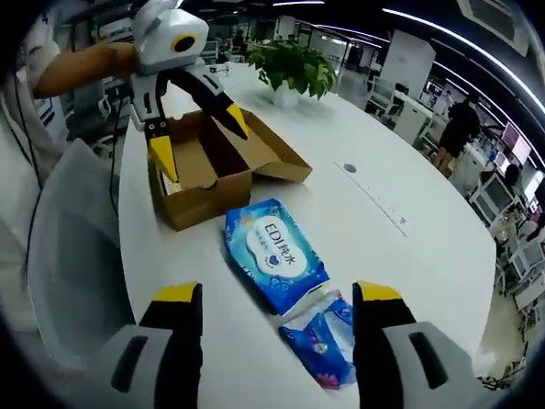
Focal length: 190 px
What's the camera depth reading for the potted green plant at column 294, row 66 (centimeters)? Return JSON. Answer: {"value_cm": 58.8}
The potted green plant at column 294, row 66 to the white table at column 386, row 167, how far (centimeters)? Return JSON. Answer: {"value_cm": 49.9}
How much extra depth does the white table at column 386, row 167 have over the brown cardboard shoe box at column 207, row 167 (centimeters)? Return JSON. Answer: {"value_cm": 13.3}
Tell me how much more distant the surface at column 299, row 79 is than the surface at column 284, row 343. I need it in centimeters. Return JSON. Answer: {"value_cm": 38.7}
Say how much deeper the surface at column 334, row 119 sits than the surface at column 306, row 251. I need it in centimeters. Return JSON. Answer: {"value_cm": 47.3}
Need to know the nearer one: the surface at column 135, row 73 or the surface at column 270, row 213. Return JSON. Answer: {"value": "surface at column 135, row 73"}
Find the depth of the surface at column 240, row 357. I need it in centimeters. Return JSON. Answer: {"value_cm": 20.4}
